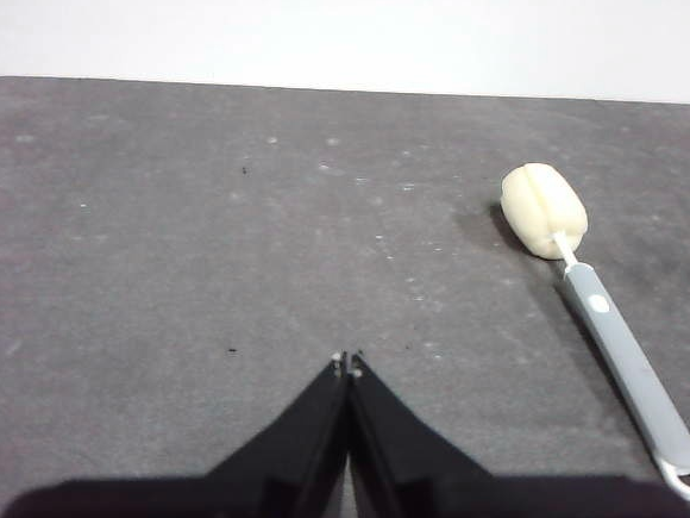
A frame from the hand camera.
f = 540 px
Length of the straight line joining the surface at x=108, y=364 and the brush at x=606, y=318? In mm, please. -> They're about 285 millimeters apart.
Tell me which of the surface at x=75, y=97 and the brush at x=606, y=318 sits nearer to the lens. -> Closer: the brush at x=606, y=318
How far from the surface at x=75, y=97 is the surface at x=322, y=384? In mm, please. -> Approximately 629 millimeters.
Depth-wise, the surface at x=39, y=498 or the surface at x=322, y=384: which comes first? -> Looks like the surface at x=39, y=498.
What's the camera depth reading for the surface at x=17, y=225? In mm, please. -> I'd estimate 389 millimeters.
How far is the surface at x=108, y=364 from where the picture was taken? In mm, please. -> 283 millimeters.
